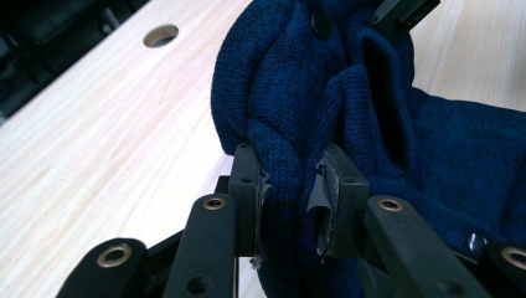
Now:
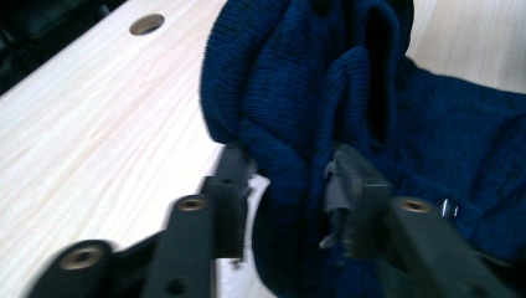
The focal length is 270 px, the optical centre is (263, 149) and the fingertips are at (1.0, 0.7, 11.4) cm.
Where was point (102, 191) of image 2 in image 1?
[127, 215]
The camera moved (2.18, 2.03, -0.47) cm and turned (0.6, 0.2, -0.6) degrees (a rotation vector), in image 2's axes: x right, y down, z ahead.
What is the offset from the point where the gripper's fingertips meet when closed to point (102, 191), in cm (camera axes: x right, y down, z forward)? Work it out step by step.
Match in image 1: (127, 215)
Lens distortion: small
With the camera's turn undone = (127, 215) rotated by (-0.6, -0.2, 0.6) degrees = (125, 217)
Disparity in y = 217 − 191 = 26 px
Pixels from centre = 217 − 149 = 68 px
Depth = (focal length × move down − pixels from centre × move ahead) ÷ disparity = (270 × 2.03 − 68 × (-0.47)) ÷ 26 = (548.1 − (-31.96)) ÷ 26 = 580.06 ÷ 26 = 22.3 cm
Right of the camera = (x − centre x) × depth ÷ focal length = (102 − 263) × 22.3 ÷ 270 = -13.3 cm
Down from the camera = (y − centre y) × depth ÷ focal length = (191 − 149) × 22.3 ÷ 270 = 3.5 cm
Offset = (right, down, depth) − fingertips = (-13.3, 3.5, 22.3) − (1.0, 0.7, 11.4) = (-14.3, 2.8, 10.9) cm
If I closed now, would that point be between the fingertips? no
